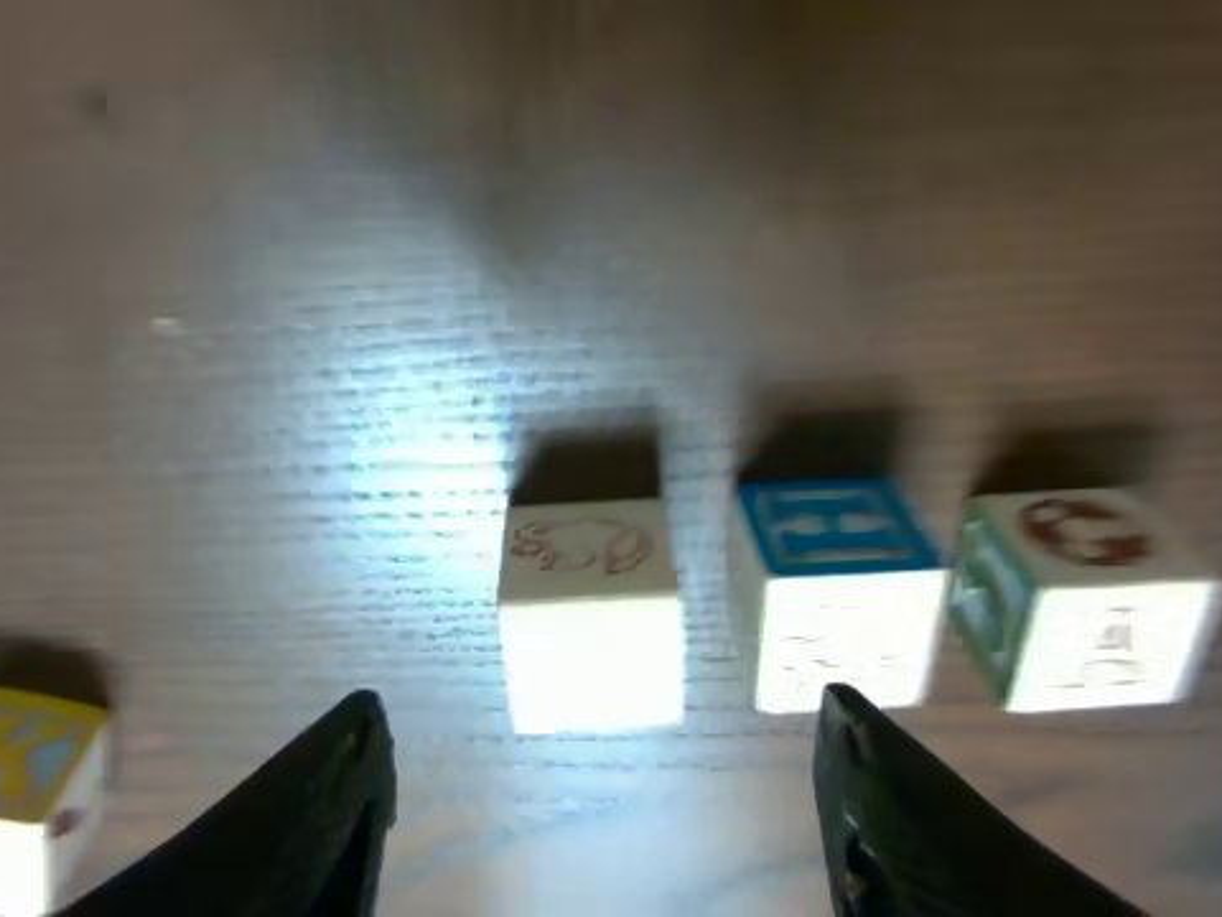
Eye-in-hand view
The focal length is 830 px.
the pale block @ (591, 632)_width = 3 cm
the blue-H block @ (836, 526) to the pale block @ (591, 632) straight line = 5 cm
